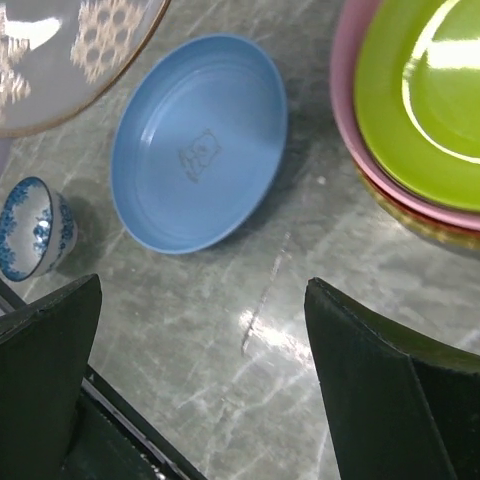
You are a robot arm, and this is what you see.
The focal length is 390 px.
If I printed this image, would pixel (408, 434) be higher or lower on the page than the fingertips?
Lower

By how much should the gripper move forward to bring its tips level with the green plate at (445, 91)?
Approximately 11.8 cm

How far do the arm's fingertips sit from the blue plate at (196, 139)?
Approximately 25.0 cm

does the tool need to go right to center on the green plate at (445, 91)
Yep

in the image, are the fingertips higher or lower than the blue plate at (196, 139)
Lower

